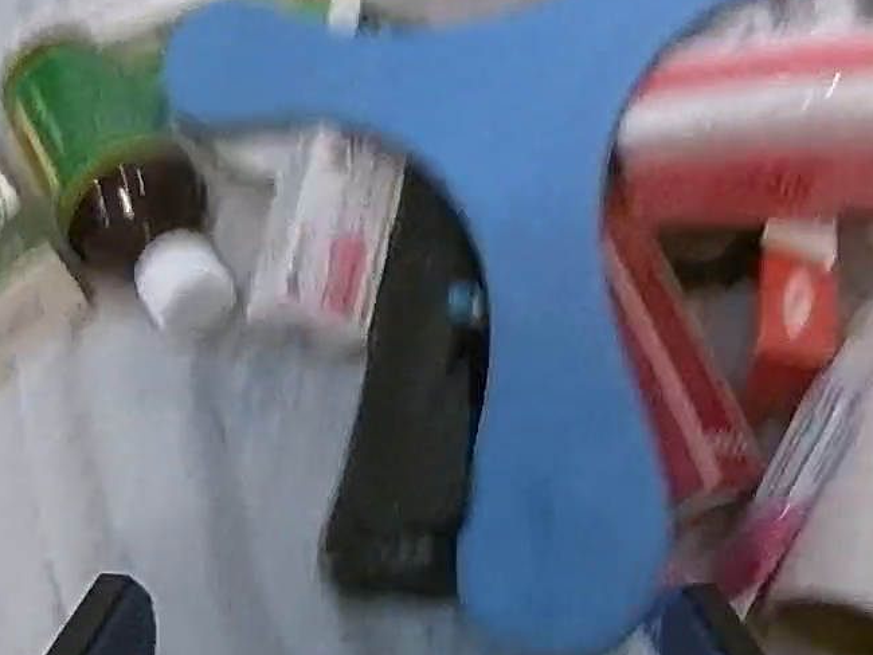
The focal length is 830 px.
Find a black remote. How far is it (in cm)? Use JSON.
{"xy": [411, 407], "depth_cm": 22.1}
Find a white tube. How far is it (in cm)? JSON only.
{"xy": [861, 487], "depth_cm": 18.5}
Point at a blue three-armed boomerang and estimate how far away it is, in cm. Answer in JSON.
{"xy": [512, 138], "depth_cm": 22.3}
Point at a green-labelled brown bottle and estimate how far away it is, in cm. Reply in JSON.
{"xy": [122, 165], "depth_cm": 25.5}
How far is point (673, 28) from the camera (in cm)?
21.4
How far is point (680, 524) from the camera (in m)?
0.227
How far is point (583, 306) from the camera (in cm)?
20.9
